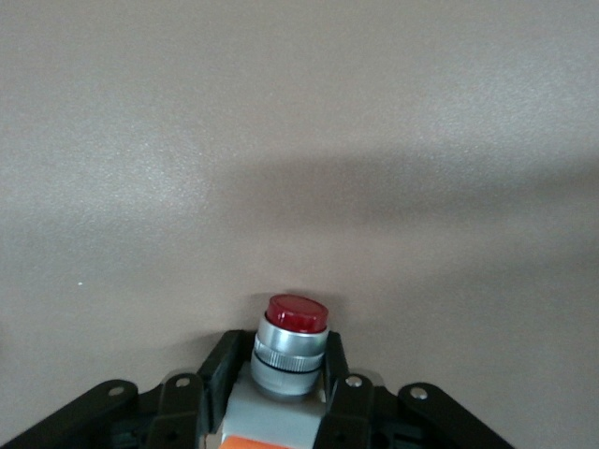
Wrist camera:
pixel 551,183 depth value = 152 millimeters
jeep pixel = No jeep in this image
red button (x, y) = 292,348
